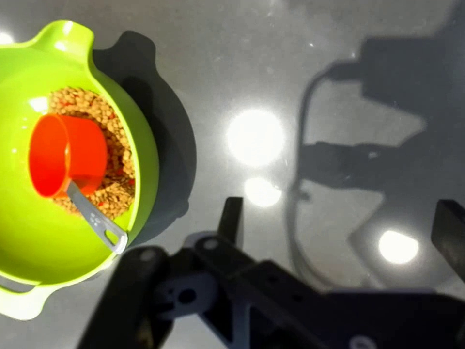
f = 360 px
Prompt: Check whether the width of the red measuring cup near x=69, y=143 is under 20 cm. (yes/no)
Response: Yes

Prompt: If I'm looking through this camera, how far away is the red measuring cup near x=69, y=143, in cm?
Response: 27.8 cm

